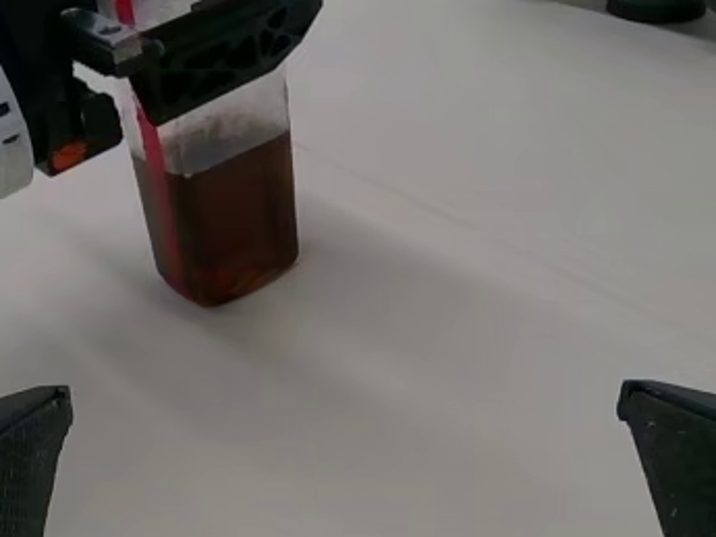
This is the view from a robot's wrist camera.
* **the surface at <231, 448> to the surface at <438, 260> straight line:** 13 centimeters
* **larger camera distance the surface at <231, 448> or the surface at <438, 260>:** the surface at <438, 260>
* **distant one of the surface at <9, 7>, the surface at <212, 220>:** the surface at <212, 220>
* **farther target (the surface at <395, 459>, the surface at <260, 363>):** the surface at <260, 363>
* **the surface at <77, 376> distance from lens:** 30 centimeters
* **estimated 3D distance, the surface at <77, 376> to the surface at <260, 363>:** 7 centimeters
